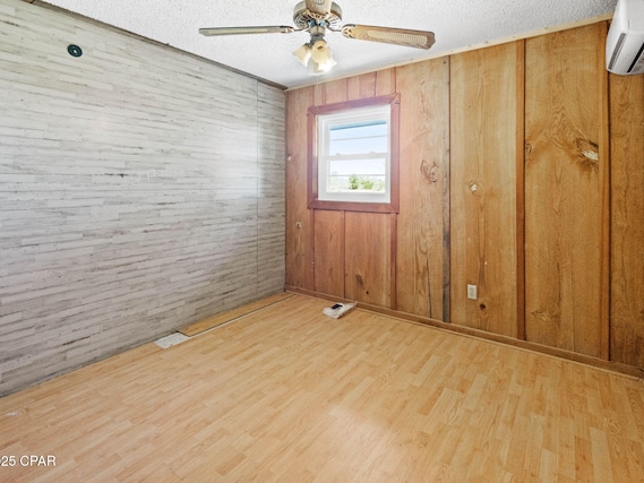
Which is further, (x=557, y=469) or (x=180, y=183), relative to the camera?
(x=180, y=183)

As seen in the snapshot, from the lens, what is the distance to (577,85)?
2.34 meters

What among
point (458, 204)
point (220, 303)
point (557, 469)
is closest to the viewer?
point (557, 469)

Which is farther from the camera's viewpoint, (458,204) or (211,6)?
(458,204)

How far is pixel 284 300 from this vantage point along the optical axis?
3.91m

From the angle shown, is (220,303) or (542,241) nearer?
(542,241)

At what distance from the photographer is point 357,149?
3631 millimetres

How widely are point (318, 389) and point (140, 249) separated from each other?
1.82 metres

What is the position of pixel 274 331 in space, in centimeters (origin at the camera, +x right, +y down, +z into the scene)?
(-42, 81, 305)

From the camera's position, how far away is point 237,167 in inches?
140

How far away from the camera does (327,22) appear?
1.88 meters

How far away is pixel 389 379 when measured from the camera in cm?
225

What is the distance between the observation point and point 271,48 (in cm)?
287

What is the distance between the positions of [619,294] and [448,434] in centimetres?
164

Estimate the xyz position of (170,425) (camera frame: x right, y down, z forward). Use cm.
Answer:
(-81, 99, 185)

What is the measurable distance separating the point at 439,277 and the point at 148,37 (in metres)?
3.14

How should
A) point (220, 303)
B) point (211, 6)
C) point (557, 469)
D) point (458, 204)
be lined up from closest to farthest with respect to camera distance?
point (557, 469) < point (211, 6) < point (458, 204) < point (220, 303)

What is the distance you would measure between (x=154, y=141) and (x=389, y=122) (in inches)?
83.2

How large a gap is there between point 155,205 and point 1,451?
5.85ft

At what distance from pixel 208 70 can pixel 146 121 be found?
0.85 m

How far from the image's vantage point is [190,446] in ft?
5.58

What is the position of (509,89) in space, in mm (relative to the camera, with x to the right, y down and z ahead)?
(1487, -1197, 2612)

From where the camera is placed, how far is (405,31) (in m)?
1.86
